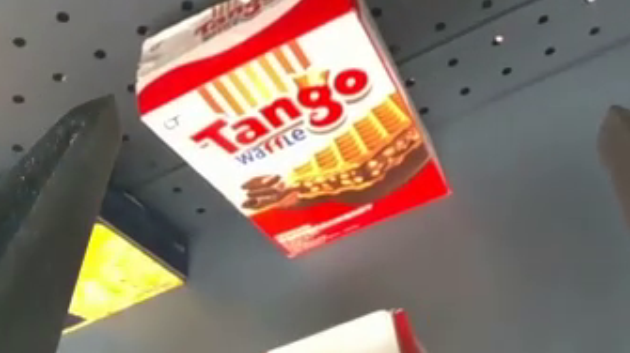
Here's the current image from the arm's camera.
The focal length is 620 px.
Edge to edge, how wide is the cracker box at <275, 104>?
It's about 10.0 cm across.
